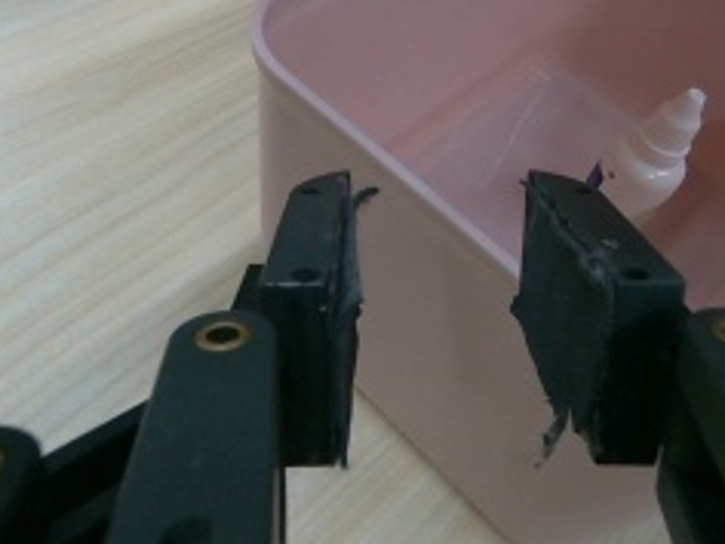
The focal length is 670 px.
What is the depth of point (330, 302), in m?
0.073
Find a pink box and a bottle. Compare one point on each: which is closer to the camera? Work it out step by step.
Pink box: at (474, 44), depth ≈ 28.9 cm
Bottle: at (637, 173), depth ≈ 25.4 cm
Depths: 25.4 < 28.9
Closer to the camera: bottle
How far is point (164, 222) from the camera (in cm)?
26.7
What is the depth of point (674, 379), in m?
0.071
